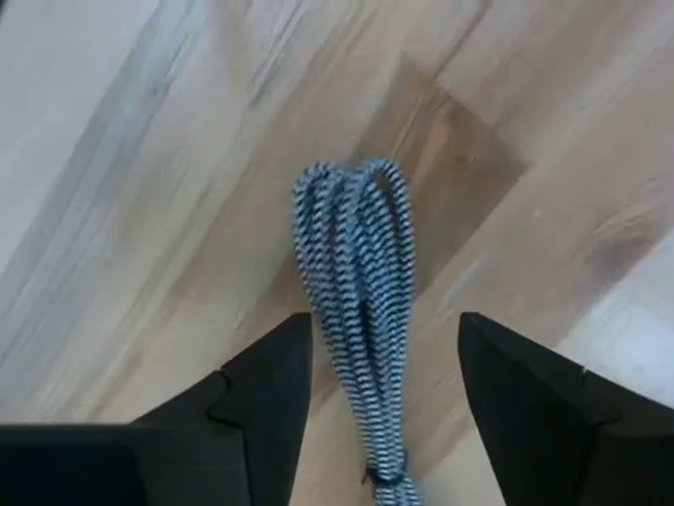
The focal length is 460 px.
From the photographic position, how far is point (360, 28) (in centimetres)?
9.7

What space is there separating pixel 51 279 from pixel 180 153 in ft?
0.15

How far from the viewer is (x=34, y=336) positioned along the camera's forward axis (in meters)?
0.12

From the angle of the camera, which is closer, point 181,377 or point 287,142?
point 287,142

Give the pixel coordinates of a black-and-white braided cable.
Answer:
(355, 260)

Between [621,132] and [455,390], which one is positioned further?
[455,390]

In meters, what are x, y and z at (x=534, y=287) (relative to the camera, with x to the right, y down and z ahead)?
(0.054, 0.009, 0.122)

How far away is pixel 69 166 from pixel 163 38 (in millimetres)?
36

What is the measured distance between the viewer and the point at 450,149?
0.11m

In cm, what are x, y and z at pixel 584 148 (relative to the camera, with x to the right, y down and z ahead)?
(6.1, -2.6, 10.9)

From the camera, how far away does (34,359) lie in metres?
0.12

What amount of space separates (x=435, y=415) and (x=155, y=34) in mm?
123

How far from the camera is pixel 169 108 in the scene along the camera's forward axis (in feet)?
0.33

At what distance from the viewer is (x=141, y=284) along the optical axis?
0.11 metres

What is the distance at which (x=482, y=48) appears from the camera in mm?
100

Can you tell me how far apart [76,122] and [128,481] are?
8.8 cm

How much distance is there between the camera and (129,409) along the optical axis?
0.418 ft
